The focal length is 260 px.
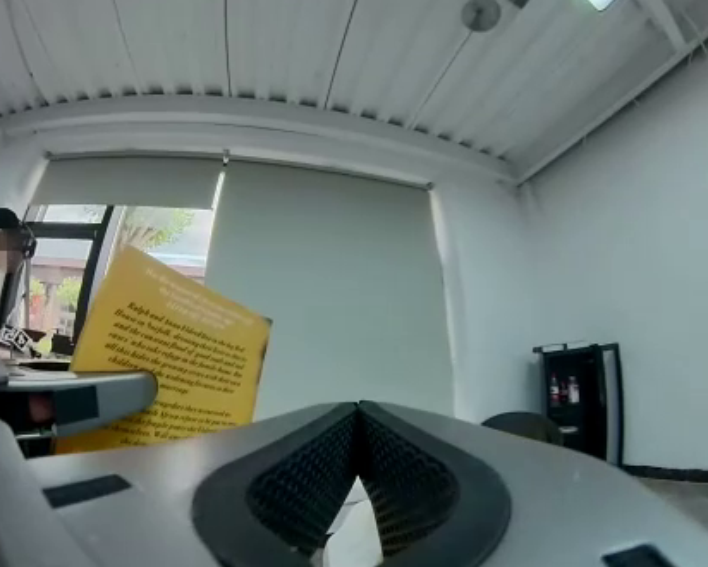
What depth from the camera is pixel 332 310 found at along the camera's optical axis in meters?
1.66

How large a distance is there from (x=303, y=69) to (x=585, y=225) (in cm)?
252.8

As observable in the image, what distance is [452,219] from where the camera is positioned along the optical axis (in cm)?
195.7

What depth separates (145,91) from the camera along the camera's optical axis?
1.35 meters

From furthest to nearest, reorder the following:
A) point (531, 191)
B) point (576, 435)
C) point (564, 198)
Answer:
point (531, 191), point (564, 198), point (576, 435)

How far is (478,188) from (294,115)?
67.34 inches

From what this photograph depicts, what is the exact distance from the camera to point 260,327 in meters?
0.30

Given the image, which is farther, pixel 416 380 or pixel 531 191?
pixel 531 191

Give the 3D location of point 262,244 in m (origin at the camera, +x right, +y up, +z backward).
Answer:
(-0.608, 0.254, -1.649)

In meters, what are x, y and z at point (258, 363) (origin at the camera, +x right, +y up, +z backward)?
(-0.112, -0.095, -0.290)

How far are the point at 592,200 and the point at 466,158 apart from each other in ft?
3.82

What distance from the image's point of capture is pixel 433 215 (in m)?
2.14

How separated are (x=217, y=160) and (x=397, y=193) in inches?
57.80

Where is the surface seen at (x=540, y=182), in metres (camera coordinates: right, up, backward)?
(1.872, 1.002, -2.160)

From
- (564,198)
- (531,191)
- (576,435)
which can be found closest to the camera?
(576,435)

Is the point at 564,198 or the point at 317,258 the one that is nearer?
the point at 317,258

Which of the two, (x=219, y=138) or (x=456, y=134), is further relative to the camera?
(x=456, y=134)

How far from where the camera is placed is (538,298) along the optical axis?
80.36 inches

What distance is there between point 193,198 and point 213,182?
187 mm

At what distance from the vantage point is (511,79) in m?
1.42

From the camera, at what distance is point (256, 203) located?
1.72 meters

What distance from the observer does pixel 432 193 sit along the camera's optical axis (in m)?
2.19

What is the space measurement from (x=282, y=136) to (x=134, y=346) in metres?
1.98
